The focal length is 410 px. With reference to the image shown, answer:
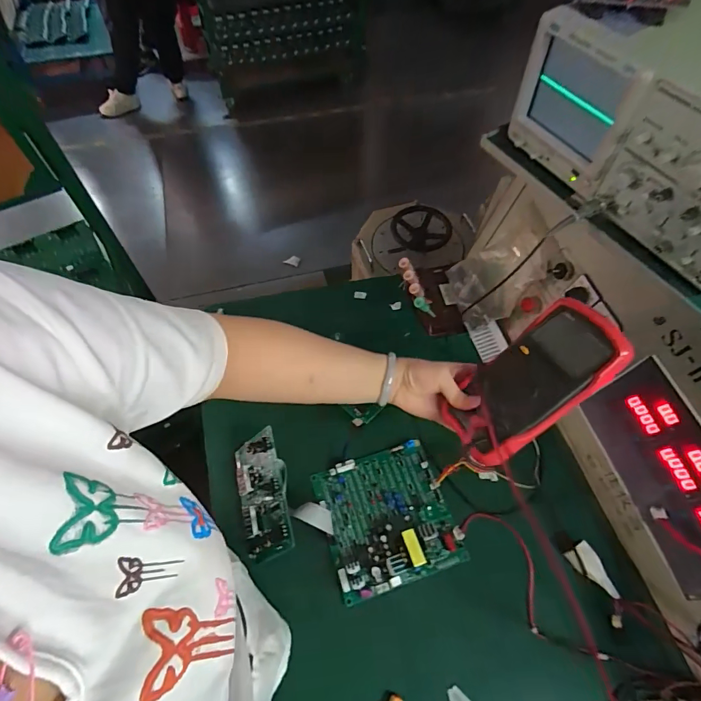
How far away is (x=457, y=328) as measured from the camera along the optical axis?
73.6 cm

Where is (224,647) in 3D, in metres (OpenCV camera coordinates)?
(-0.078, 0.184, 0.254)

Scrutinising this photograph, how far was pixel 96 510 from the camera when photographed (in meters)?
0.210

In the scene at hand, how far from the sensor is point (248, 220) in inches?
86.59

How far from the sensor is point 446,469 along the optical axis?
1.915ft

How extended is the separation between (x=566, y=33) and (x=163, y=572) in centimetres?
54.6

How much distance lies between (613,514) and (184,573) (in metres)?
0.565

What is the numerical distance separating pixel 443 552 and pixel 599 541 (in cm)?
21.7

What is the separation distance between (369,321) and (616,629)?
1.873 feet

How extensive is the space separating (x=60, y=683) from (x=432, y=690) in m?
0.471

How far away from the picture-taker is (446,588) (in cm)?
54.5

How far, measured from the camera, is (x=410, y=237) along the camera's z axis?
1.091 metres

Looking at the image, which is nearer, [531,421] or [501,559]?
[531,421]

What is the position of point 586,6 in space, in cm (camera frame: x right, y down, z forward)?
(22.5, -32.9, 39.1)

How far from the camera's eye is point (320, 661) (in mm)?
518

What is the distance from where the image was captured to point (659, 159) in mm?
376

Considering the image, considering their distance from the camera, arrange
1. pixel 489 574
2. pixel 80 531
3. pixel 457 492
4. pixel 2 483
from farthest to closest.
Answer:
pixel 457 492, pixel 489 574, pixel 80 531, pixel 2 483

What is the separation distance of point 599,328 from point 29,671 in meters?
0.483

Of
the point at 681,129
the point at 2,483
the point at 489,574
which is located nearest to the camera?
the point at 2,483

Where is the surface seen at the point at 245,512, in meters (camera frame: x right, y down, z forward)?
(-0.148, 0.227, 0.574)

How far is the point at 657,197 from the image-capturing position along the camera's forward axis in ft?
1.274

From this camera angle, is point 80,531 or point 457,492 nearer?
point 80,531

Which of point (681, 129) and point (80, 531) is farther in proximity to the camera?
point (681, 129)
